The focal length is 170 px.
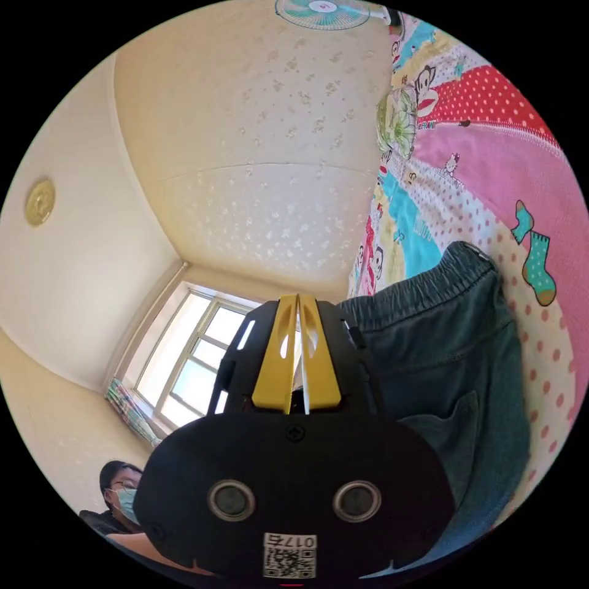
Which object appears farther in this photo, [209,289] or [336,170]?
[209,289]

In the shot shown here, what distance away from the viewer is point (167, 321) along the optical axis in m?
1.98

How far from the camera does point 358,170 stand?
743 millimetres

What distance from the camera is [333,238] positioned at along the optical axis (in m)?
1.19

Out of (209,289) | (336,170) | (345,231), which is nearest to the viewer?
(336,170)

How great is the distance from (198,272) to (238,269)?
2.410 ft

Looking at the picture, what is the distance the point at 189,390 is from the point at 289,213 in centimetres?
194.9

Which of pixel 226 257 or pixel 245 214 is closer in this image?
pixel 245 214

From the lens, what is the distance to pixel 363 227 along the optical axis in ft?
3.36

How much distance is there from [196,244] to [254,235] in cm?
92.4

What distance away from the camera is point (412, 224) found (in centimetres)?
32.0

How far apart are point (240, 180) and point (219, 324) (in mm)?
1577

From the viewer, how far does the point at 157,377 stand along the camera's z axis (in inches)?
62.39

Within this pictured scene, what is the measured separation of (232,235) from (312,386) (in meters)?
1.71

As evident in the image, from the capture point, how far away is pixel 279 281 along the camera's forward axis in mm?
1877

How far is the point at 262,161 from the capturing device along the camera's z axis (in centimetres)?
85.8

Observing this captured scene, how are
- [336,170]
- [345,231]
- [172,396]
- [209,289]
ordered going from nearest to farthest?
1. [336,170]
2. [345,231]
3. [172,396]
4. [209,289]

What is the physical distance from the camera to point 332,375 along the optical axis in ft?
0.22

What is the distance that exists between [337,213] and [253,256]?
962mm

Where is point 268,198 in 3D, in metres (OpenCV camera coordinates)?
(-0.175, -0.723, 1.086)

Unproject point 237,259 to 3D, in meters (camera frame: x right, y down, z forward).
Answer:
(-0.614, -0.453, 1.815)

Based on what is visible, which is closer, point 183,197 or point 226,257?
point 183,197

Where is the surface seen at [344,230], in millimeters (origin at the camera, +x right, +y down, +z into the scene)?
(356, -483, 1104)
